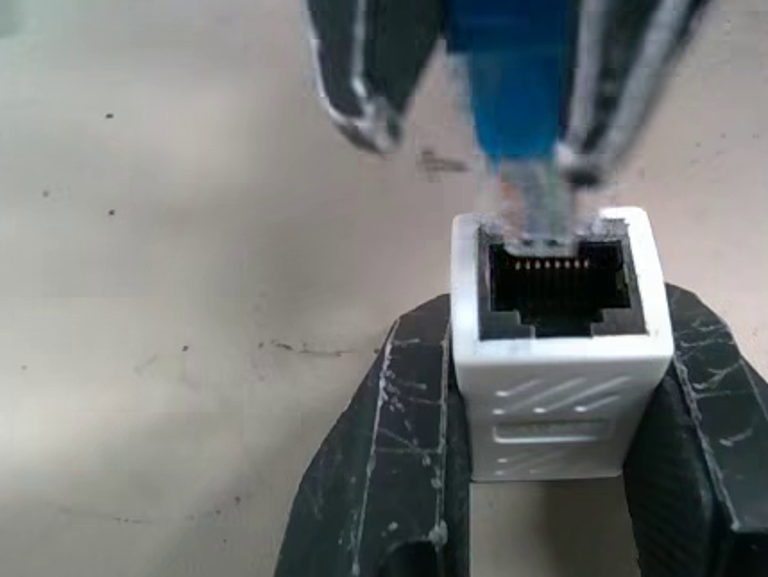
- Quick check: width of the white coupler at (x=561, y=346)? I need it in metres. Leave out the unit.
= 0.022
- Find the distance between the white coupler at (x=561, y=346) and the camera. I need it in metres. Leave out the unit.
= 0.070
